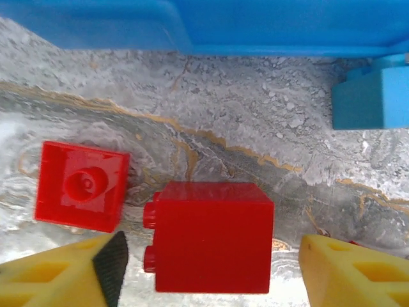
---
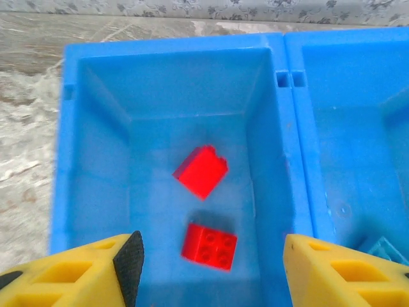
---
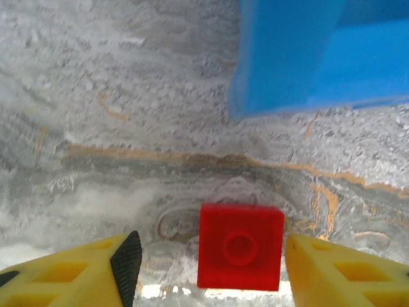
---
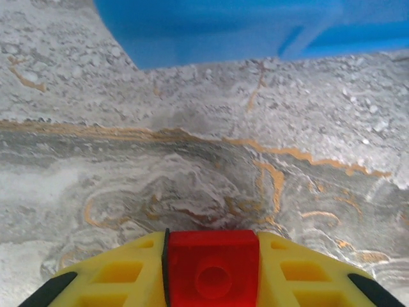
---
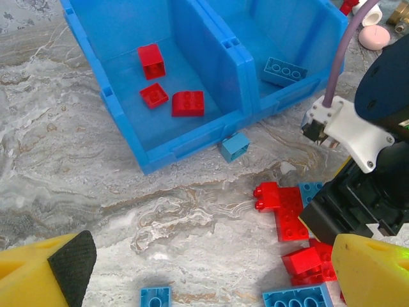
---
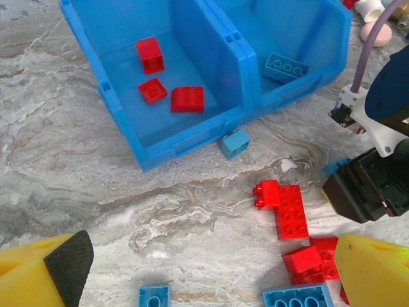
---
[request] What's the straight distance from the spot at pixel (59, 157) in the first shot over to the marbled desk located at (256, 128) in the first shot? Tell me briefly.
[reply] Roughly 8.1 cm.
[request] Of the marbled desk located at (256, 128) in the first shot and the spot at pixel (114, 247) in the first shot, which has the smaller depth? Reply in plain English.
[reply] The spot at pixel (114, 247) in the first shot, by the look of it.
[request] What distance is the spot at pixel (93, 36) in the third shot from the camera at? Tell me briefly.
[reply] 10.3 cm, roughly.
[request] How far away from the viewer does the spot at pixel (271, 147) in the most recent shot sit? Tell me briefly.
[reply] It's about 35.2 cm away.
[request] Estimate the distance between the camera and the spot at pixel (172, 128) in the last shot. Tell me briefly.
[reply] 35.4 cm or so.
